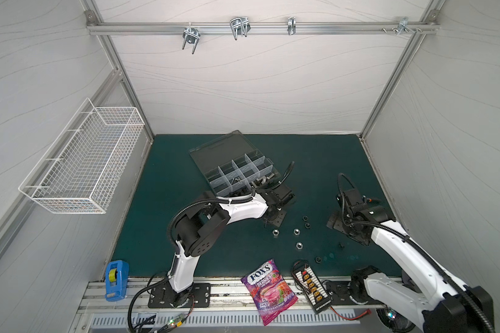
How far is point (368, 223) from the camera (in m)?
0.563
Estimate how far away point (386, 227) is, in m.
0.529
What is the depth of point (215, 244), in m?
0.536
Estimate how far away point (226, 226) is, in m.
0.507
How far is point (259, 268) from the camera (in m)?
0.789
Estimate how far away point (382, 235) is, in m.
0.533
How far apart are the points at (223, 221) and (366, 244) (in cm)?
51.7
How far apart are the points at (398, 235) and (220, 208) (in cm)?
41.5
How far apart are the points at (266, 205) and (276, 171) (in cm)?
40.6
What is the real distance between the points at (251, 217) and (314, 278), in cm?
36.6
